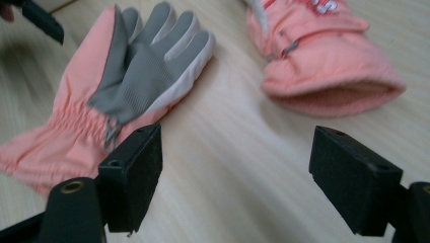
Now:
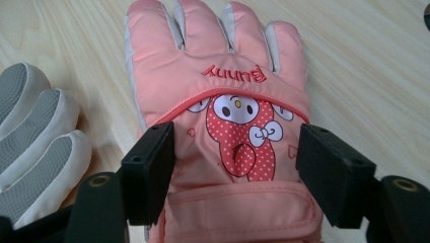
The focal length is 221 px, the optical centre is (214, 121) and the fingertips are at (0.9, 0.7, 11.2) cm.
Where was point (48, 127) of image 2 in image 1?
[188, 30]
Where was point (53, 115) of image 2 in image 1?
[190, 24]
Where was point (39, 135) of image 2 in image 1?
[184, 34]
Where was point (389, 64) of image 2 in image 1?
out of view
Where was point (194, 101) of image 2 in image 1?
out of view
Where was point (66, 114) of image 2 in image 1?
[198, 24]
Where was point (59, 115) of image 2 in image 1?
[193, 24]
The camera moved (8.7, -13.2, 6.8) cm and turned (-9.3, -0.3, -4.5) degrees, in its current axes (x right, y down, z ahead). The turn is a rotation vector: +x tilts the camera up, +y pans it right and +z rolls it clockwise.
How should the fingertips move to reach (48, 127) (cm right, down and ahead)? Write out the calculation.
Same point in image 1: (188, 30)
Lens distortion: small
Corrected for the turn = (188, 30) rotated by (9.3, 0.3, 4.5) degrees = (196, -17)
Parallax in x = 196 - 48 = 148 px
Pixels from centre = 196 - 214 = -18 px
Depth = (focal length · move right - pixels from centre · move ahead) / parallax = (221 · 8.7 - (-18) · 6.8) / 148 = (1922.7 - (-122.4)) / 148 = 2045.1 / 148 = 13.8 cm
Right of the camera = (x - centre x) · depth / focal length = (48 - 214) · 13.8 / 221 = -10.4 cm
Down from the camera = (y - centre y) · depth / focal length = (127 - 121) · 13.8 / 221 = 0.4 cm
From the fingertips = (right, down, depth) - fingertips = (-10.4, 0.4, 13.8) - (0.9, 0.7, 11.2) = (-11.3, -0.3, 2.6) cm
Between the fingers? no
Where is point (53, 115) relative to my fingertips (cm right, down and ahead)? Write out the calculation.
Same point in image 1: (190, 24)
Lens distortion: small
Corrected for the turn = (190, 24) rotated by (9.3, 0.3, 4.5) degrees = (199, -24)
Parallax in x = 199 - 53 = 146 px
Pixels from centre = 199 - 214 = -15 px
Depth = (focal length · move right - pixels from centre · move ahead) / parallax = (221 · 8.7 - (-15) · 6.8) / 146 = (1922.7 - (-102)) / 146 = 2024.7 / 146 = 13.9 cm
Right of the camera ≈ -10.3 cm
Down from the camera ≈ -0.3 cm
From the fingertips = (right, down, depth) - fingertips = (-10.3, -0.3, 13.9) - (0.9, 0.7, 11.2) = (-11.2, -1.0, 2.7) cm
Between the fingers? no
